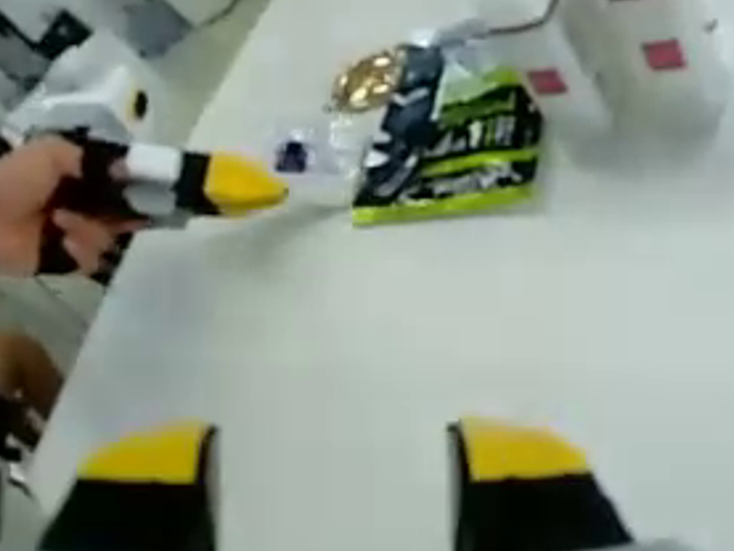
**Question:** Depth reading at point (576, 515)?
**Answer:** It's about 3.1 in away.

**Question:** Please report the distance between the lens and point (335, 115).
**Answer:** That's 15.6 in.

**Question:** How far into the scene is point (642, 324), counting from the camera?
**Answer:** Roughly 7.4 in from the viewpoint.

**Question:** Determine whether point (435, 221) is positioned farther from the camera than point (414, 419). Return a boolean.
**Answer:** True

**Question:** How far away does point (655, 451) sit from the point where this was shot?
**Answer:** 6.4 in from the camera.

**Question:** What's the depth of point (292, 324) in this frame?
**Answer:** I'd estimate 12.4 in.

